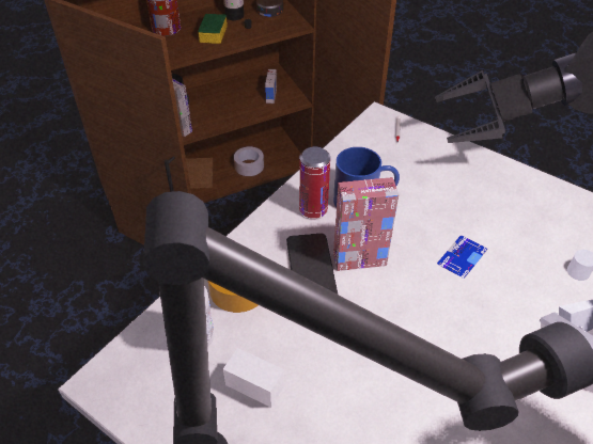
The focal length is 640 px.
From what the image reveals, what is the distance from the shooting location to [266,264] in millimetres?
554

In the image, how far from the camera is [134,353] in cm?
99.4

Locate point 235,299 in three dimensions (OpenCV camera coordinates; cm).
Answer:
(-9.8, 12.4, 102.3)

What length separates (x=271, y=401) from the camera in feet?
3.03

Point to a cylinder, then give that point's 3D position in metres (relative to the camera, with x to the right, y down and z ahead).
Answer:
(582, 265), at (0.467, 0.072, 1.073)

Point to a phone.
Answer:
(312, 258)

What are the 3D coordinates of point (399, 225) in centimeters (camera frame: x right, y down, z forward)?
(18.6, 0.7, 118.5)

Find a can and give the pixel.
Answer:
(314, 181)

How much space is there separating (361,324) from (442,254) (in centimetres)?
59.0

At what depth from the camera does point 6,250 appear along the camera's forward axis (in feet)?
6.98

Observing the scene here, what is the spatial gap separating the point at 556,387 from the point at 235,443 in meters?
0.45

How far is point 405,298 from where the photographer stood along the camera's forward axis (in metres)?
1.07

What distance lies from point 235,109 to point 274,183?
318 millimetres

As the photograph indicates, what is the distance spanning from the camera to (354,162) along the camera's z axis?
1210 mm

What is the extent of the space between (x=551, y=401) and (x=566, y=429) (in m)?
0.04

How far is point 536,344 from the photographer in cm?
66.7

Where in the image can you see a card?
[462, 256]

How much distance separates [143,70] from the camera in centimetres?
154.6
